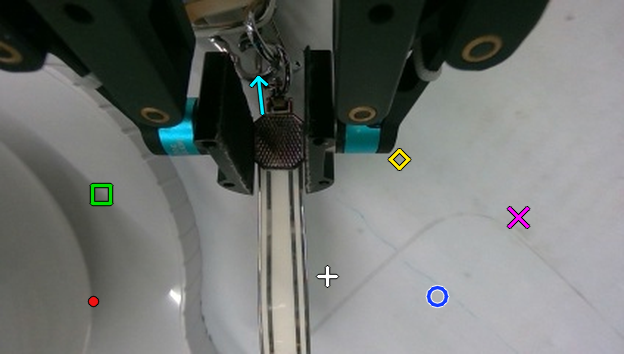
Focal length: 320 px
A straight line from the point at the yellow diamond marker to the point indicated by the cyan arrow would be 2.4 inches long.
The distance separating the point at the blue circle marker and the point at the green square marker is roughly 5.3 inches.
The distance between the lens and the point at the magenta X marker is 5.0 inches.
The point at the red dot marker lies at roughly 4.5 inches from the camera.
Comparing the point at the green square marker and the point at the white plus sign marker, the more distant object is the point at the white plus sign marker.
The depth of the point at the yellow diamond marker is 4.7 inches.
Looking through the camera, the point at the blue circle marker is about 5.3 inches away.
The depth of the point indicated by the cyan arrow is 3.6 inches.
